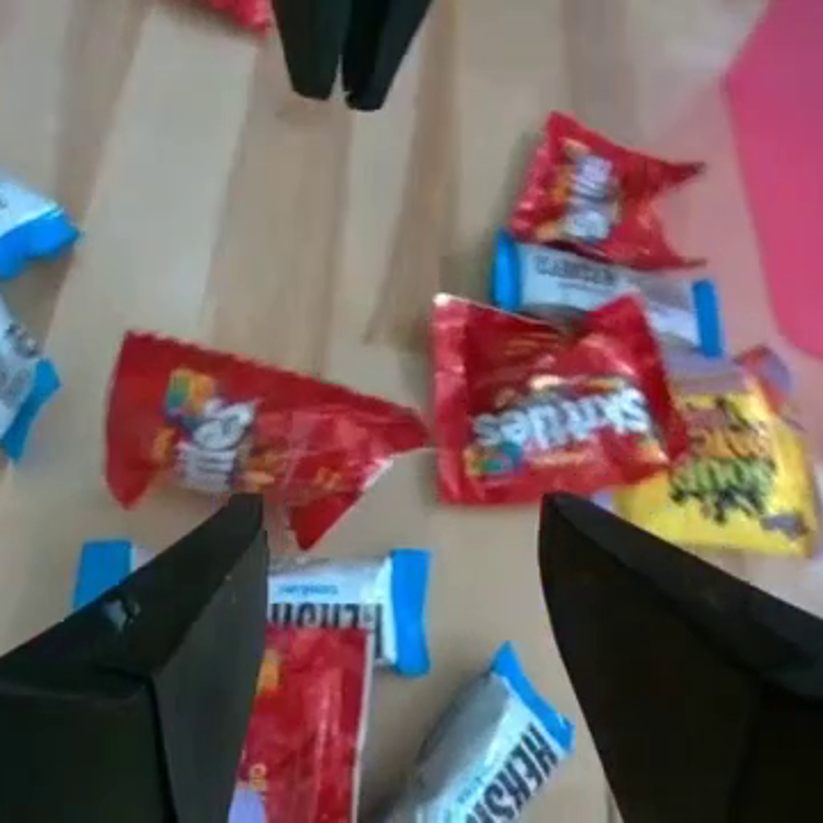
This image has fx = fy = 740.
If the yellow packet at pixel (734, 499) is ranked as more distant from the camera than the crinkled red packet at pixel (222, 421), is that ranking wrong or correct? correct
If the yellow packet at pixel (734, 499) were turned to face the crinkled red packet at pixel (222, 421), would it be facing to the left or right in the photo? left
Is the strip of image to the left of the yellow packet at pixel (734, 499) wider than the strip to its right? yes
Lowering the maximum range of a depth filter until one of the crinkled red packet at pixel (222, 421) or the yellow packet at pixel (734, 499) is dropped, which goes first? the yellow packet
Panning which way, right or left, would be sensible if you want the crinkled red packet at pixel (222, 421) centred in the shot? left
